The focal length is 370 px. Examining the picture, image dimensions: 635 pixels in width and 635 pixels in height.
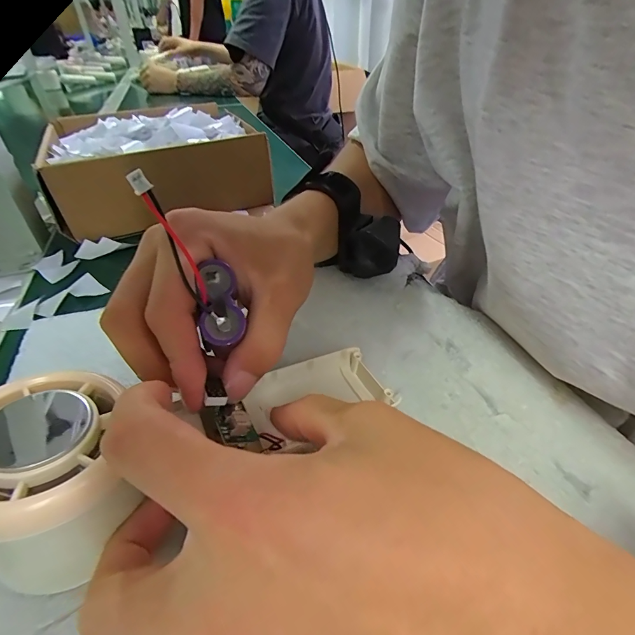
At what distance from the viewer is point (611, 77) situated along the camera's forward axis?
0.14 meters

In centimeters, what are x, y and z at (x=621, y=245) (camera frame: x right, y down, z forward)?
(12.8, -3.0, 15.7)

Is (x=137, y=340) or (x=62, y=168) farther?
(x=62, y=168)

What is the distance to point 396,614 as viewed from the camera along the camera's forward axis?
7.5 centimetres

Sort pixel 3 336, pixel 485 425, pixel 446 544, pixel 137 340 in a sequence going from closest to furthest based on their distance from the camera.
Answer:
pixel 446 544, pixel 137 340, pixel 485 425, pixel 3 336

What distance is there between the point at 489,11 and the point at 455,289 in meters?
0.17

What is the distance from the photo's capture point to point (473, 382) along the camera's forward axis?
196mm

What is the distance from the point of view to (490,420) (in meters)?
0.18

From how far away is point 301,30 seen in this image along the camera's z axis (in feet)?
3.41

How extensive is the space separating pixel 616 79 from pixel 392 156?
0.547ft

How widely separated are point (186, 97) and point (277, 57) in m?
0.28

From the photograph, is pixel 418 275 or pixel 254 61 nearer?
pixel 418 275

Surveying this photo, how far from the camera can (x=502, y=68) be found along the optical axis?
171 mm

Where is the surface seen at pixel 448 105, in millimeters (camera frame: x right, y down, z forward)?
(76, -123, 217)

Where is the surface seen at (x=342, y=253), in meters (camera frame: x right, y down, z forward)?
(0.019, -0.048, 0.277)

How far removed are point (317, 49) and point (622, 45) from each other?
1.21 meters

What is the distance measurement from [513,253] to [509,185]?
0.03 m

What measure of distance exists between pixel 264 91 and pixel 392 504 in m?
1.21

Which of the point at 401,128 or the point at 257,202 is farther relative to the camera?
the point at 257,202

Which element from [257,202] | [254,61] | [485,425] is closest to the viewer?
[485,425]

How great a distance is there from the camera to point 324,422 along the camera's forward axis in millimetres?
123

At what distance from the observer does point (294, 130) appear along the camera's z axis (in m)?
1.16

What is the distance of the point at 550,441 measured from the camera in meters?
0.17
